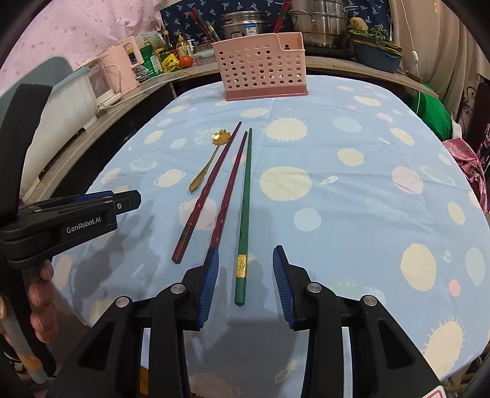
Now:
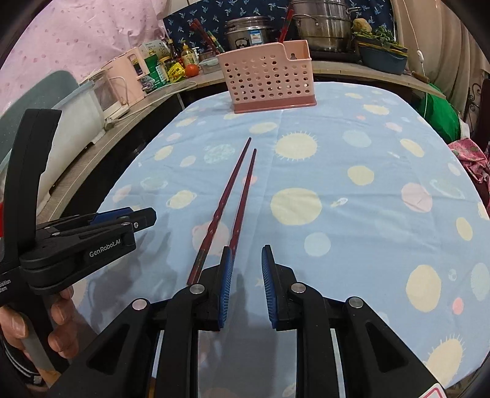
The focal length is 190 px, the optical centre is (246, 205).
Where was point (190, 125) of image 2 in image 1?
[182, 111]
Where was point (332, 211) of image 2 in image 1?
[322, 189]
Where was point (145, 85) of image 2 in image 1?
[138, 75]
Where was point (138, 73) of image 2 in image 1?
[133, 62]
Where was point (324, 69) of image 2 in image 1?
[317, 64]
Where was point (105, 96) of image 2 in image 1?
[99, 85]
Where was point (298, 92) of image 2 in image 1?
[290, 81]
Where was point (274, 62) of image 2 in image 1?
[268, 51]
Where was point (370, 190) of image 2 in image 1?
[360, 170]
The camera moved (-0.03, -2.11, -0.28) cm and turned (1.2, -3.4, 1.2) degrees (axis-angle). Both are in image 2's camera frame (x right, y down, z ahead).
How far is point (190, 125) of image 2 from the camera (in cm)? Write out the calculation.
In image 1: (182, 111)
Lens distortion: too large to triangulate
Estimated depth ≈ 40.9 cm
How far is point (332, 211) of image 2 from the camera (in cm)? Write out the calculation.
In image 1: (322, 189)
Lens distortion: too large to triangulate
Estimated depth ≈ 17.7 cm
